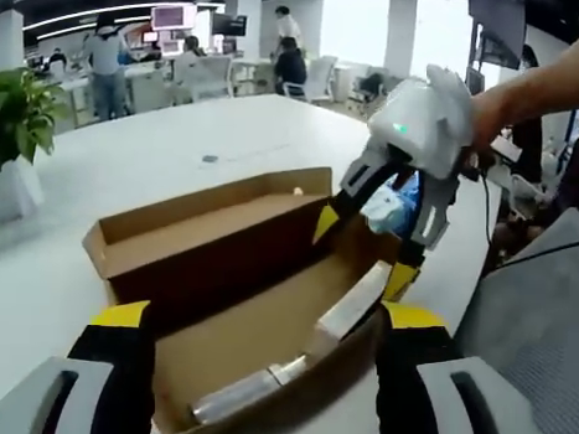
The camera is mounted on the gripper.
Question: From where this photo was taken, how far away is the tube @ x=244, y=392 (inches)? Answer in a sentence.
Answer: The estimated depth of the tube @ x=244, y=392 from the camera is 8 inches.

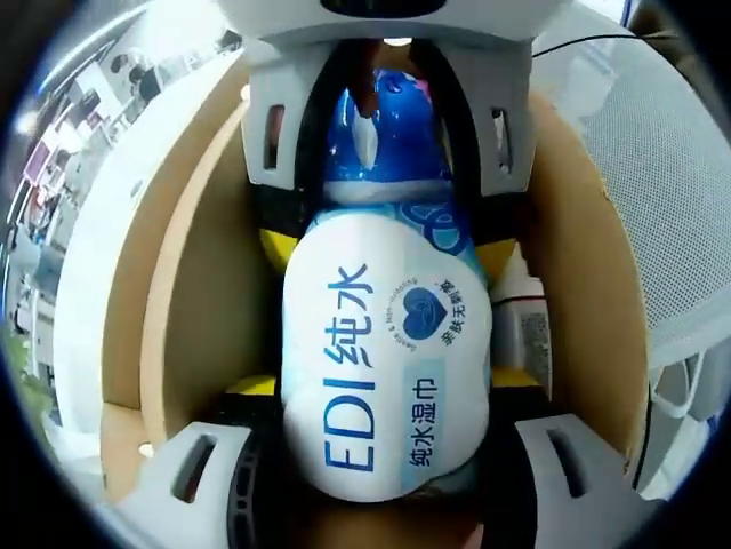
Question: From where this photo was taken, how far away is the white bottle @ x=520, y=275 (inches)? Answer in a sentence.
Answer: The estimated depth of the white bottle @ x=520, y=275 from the camera is 4 inches.

